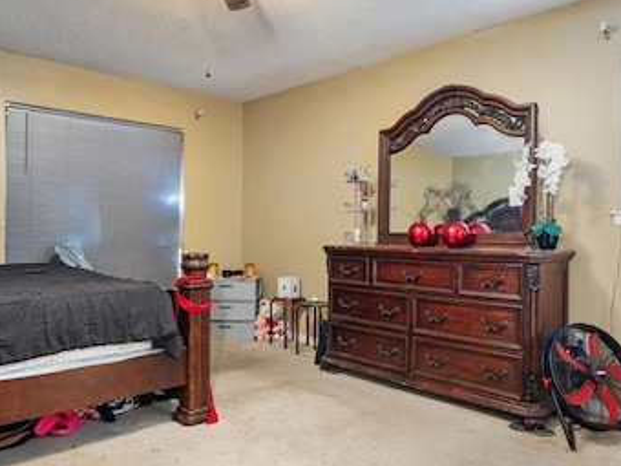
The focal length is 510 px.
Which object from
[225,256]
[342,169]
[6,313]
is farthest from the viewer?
[225,256]

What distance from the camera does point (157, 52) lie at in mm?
4344

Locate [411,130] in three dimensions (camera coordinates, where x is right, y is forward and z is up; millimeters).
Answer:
(837, 4213, 839)

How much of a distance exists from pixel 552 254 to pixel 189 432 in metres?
2.33

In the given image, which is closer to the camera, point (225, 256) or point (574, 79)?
point (574, 79)

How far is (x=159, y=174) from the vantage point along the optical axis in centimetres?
533

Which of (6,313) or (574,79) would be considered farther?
(574,79)

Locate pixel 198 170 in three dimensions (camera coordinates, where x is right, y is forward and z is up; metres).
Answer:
(-1.23, 5.63, 0.68)

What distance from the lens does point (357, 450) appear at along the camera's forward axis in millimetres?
2568

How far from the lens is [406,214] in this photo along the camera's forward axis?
4223 mm

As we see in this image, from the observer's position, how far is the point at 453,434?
2796mm

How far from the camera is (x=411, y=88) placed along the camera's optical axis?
14.1ft

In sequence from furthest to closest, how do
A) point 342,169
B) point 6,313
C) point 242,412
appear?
point 342,169
point 242,412
point 6,313

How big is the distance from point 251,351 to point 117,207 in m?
1.92

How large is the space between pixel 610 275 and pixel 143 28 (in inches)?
143

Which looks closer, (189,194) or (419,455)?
(419,455)

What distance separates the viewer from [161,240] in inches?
210

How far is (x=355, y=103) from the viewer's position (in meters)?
4.78

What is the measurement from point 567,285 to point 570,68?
1.42 m

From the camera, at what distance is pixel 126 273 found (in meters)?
5.08

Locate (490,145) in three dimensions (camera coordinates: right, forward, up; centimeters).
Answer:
(130, 367, 63)

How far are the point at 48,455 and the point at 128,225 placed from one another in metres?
2.90

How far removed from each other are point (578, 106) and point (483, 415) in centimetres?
205
